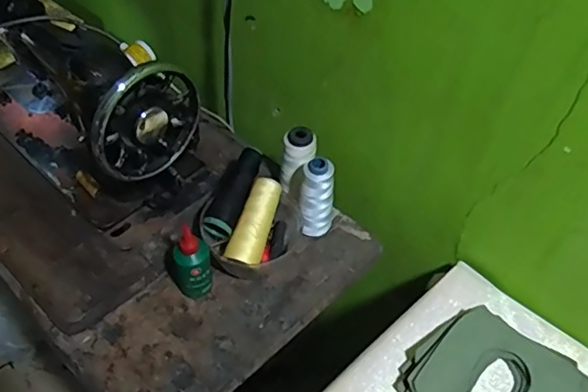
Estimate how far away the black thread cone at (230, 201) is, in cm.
66.8
